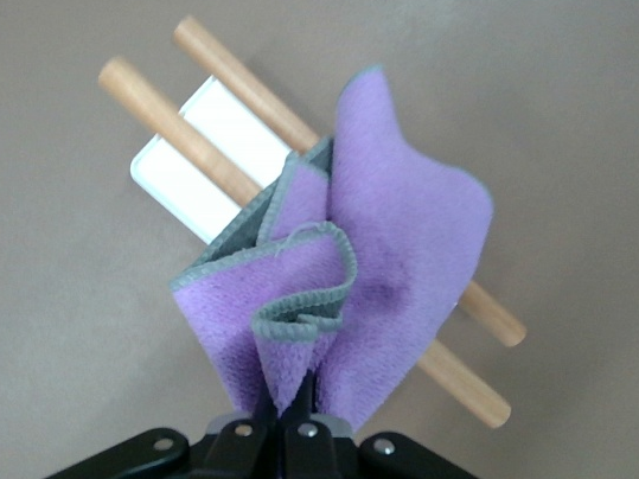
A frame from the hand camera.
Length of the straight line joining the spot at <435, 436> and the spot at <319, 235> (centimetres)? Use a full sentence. As the crow flies, the spot at <435, 436> to the spot at <319, 235> is 24.8 centimetres.
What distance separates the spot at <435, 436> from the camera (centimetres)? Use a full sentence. From the lens, the spot at <435, 436> is about 34.8 centimetres away.
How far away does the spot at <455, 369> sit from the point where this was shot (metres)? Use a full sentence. The spot at <455, 369> has a depth from the camera of 0.219 metres.
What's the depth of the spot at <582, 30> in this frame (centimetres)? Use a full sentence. From the viewpoint of this photo, the spot at <582, 30> is 36.0 centimetres away.
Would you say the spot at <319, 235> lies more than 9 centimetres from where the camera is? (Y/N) Y
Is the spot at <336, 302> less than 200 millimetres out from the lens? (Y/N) Y
